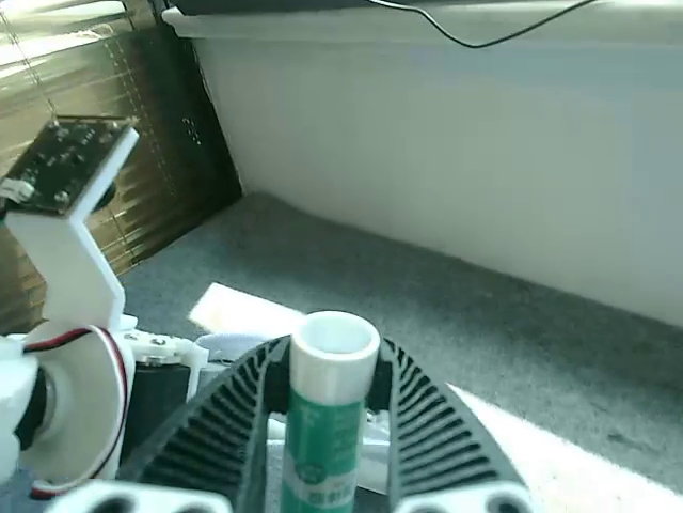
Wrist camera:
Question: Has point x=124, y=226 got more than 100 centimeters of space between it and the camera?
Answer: nope

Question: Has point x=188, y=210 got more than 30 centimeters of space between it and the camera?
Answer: yep

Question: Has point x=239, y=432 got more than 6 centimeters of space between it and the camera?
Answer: yep

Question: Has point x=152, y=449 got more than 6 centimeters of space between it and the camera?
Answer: yep

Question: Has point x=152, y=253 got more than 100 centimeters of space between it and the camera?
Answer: nope

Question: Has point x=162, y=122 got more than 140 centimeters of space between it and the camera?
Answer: nope

